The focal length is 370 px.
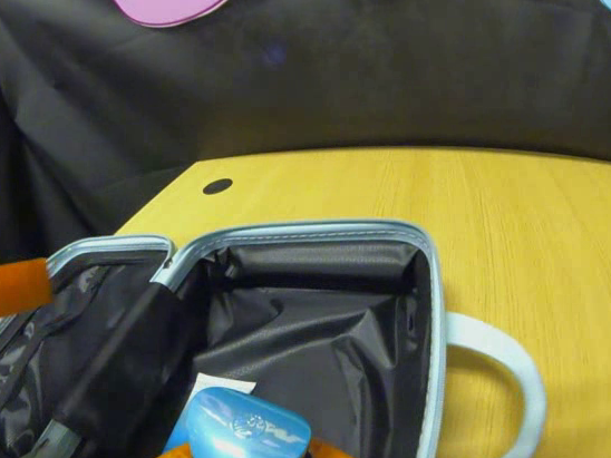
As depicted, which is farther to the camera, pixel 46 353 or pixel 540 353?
pixel 46 353

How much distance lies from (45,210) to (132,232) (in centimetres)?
43.4

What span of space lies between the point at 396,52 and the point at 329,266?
43.5cm

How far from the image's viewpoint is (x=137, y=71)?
2.008ft

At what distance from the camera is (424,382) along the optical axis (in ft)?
0.63

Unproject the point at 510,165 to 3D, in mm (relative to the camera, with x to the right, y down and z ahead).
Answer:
(362, -141, 551)

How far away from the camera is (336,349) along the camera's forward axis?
0.30 metres

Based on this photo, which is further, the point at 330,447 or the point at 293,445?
the point at 330,447

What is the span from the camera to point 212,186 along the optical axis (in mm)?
648

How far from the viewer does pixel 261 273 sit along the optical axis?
355mm

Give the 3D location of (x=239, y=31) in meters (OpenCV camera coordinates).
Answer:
(-0.097, -0.404, 0.538)

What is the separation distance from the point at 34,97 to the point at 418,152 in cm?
89.2

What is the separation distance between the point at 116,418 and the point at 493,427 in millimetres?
296

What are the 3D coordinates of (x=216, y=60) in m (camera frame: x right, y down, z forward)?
(-0.146, -0.361, 0.582)

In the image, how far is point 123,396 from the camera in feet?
0.73

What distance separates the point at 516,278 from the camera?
338 millimetres

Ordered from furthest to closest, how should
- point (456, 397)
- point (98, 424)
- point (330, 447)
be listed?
1. point (456, 397)
2. point (98, 424)
3. point (330, 447)

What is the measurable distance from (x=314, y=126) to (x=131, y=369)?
0.56 m

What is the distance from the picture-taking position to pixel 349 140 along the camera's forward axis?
0.65 m

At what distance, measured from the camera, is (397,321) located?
30.8 centimetres

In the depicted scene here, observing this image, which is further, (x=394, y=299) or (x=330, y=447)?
(x=394, y=299)

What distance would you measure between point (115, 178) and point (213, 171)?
0.31 m

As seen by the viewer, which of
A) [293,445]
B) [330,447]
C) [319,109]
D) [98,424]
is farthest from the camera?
[319,109]
